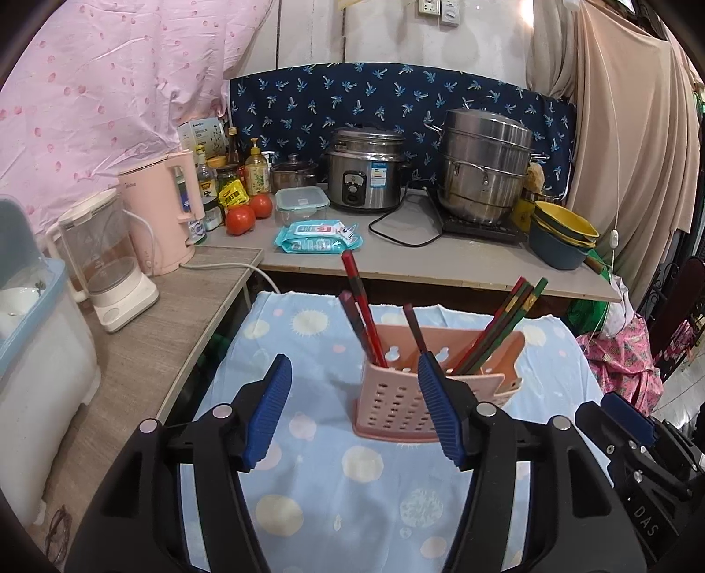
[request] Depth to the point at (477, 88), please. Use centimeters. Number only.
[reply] 73.5
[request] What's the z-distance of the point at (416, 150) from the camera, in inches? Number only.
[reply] 37.3
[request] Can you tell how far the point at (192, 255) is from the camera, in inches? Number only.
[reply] 21.4
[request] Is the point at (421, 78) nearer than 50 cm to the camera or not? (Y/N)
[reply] N
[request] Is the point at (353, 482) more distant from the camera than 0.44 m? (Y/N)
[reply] N
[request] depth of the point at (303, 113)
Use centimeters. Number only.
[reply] 88.9
